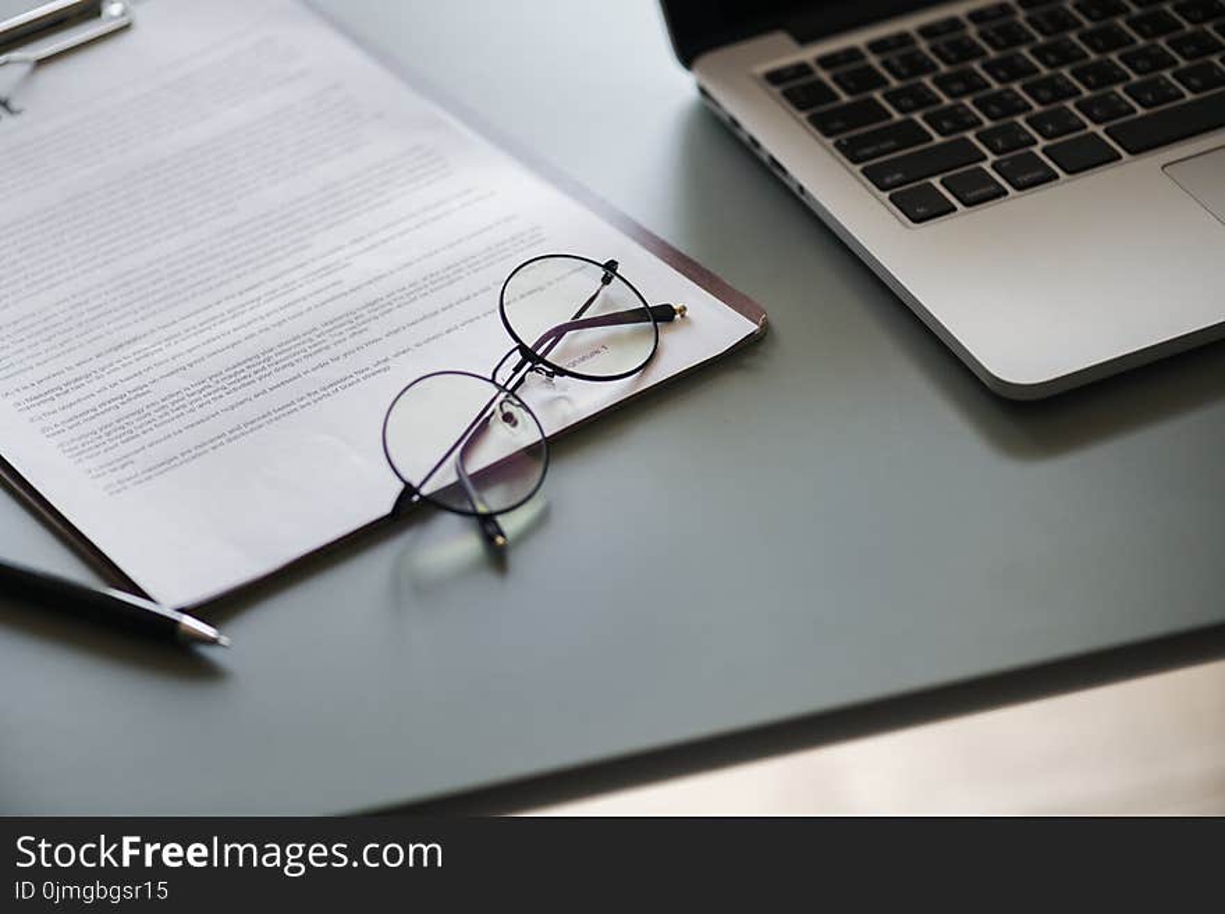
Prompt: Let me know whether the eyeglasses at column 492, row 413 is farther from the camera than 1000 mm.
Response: no

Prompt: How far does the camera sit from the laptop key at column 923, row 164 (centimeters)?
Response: about 74 cm

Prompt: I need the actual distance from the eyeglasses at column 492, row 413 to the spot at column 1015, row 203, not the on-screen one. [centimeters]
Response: about 21 cm

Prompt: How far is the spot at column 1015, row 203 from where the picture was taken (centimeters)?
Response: about 73 cm

